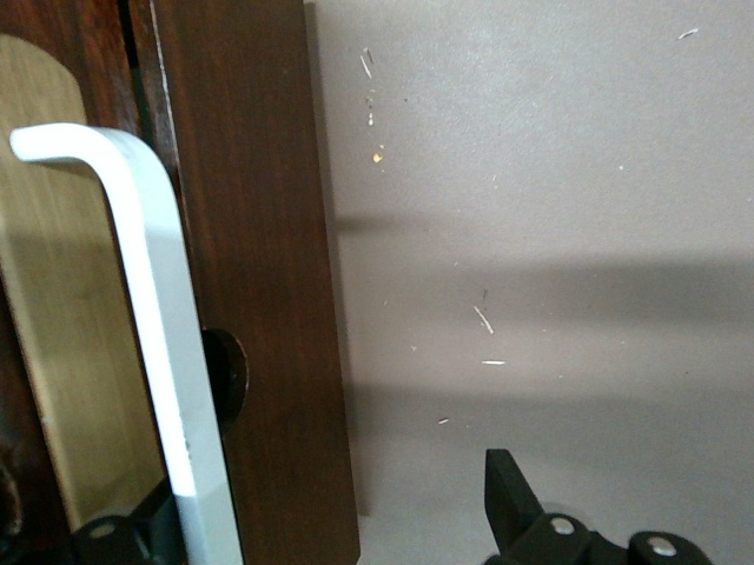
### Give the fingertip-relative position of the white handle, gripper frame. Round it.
4 cm left, then 9 cm up, then 5 cm back

